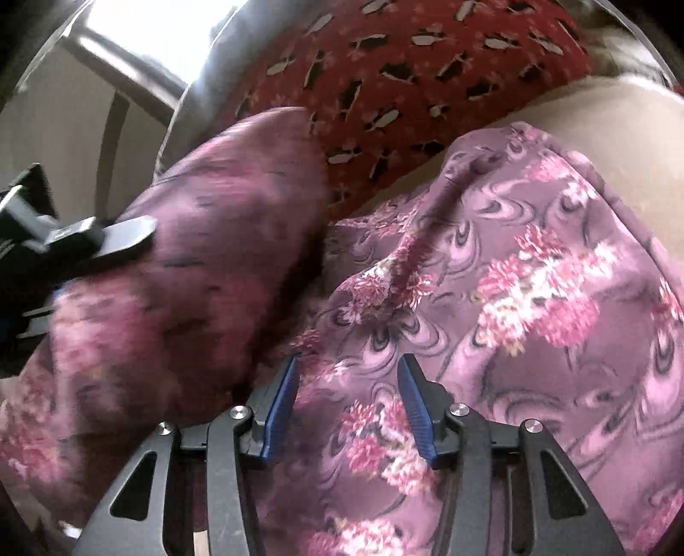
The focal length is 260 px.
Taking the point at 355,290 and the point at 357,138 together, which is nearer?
the point at 355,290

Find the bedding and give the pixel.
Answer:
(632,128)

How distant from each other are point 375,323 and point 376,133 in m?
0.280

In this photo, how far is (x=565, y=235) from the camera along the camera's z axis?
83 millimetres

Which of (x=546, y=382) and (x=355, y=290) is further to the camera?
(x=355, y=290)

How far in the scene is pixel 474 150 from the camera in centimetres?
14.8

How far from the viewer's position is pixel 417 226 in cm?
14.2

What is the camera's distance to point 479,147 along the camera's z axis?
14.7 centimetres

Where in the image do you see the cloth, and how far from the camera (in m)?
(535, 300), 0.085 m

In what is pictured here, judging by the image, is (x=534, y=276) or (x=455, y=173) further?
(x=455, y=173)

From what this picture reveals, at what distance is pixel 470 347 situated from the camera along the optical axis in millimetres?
100

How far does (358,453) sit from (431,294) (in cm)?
8.6

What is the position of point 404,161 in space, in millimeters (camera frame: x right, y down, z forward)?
(80, -177, 325)

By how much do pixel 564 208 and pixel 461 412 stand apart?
10.0 centimetres

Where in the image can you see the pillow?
(428, 64)

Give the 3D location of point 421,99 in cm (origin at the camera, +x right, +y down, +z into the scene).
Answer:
(9.4, -23.8, 25.5)

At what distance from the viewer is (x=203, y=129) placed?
1.046 feet

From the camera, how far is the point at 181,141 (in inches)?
12.91

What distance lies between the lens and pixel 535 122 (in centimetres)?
15.5

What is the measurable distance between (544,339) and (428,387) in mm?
50
